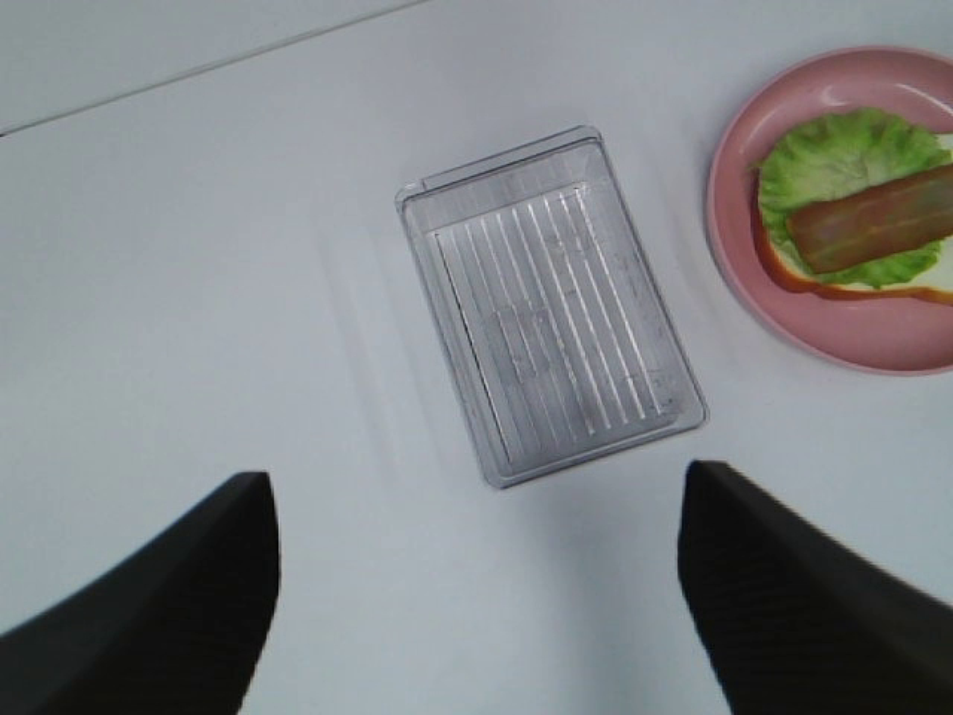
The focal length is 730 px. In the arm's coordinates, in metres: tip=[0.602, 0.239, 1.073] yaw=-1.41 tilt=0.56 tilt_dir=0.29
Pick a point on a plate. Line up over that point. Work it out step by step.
Plate: pixel (898, 335)
Where the gripper would land: (505, 480)
Offset right in the image ≈ 0.237 m
Offset up in the image ≈ 0.089 m
Image right, in the arm's axes = (cos(yaw), sin(yaw)) = (cos(-1.41), sin(-1.41)) = (0.160, -0.987)
Image up, in the arm's axes = (-sin(yaw), cos(yaw)) = (0.987, 0.160)
Move = offset right × image right + offset up × image up = 0.237 × (0.160, -0.987) + 0.089 × (0.987, 0.160) = (0.126, -0.220) m
New position = tip + move = (0.602, 0.239) + (0.126, -0.220) = (0.728, 0.019) m
Distance to move = √(0.126² + (-0.220)²) = 0.254 m
Lined up already (within 0.02 m)? 0.254 ≥ 0.02, so no
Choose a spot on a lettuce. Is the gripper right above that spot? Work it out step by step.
Lettuce: pixel (836, 155)
Where the gripper would land: (505, 480)
Offset right in the image ≈ 0.202 m
Offset up in the image ≈ 0.198 m
Image right, in the arm's axes = (cos(yaw), sin(yaw)) = (cos(-1.41), sin(-1.41)) = (0.160, -0.987)
Image up, in the arm's axes = (-sin(yaw), cos(yaw)) = (0.987, 0.160)
Move = offset right × image right + offset up × image up = 0.202 × (0.160, -0.987) + 0.198 × (0.987, 0.160) = (0.228, -0.168) m
New position = tip + move = (0.602, 0.239) + (0.228, -0.168) = (0.830, 0.071) m
Distance to move = √(0.228² + (-0.168)²) = 0.283 m
Lined up (within 0.02 m)? 0.283 ≥ 0.02, so no
